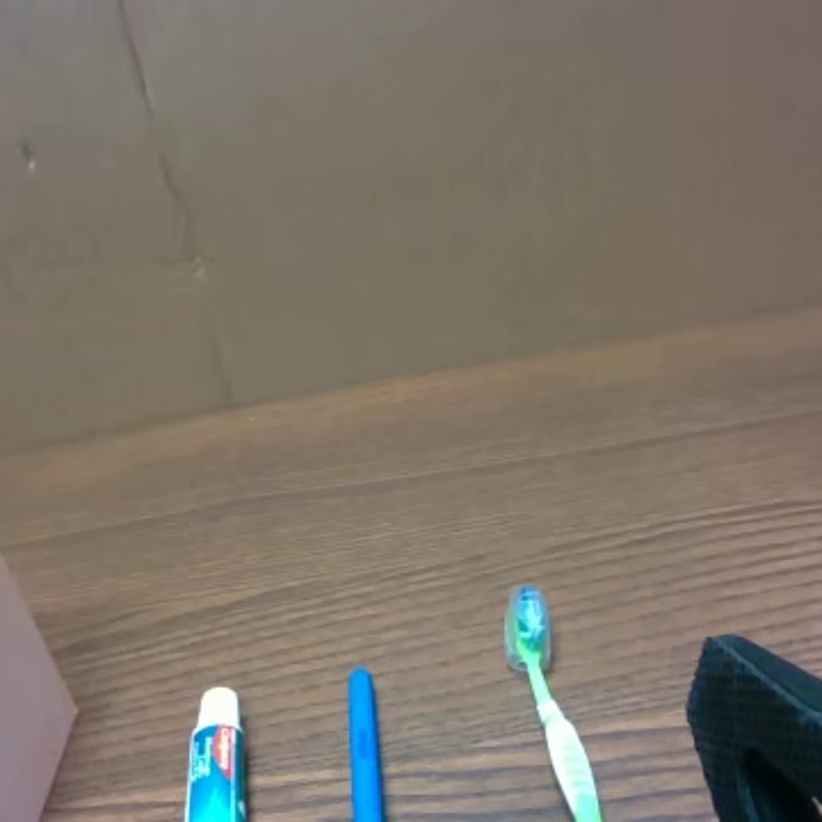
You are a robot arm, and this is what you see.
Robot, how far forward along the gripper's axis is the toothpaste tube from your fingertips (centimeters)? Around 14.1 centimetres.
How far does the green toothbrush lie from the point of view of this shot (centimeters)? Around 32.5 centimetres.
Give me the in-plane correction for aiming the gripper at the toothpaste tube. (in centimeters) 4.6 centimetres to the left, 17.5 centimetres down.
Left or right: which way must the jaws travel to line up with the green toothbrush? Right.
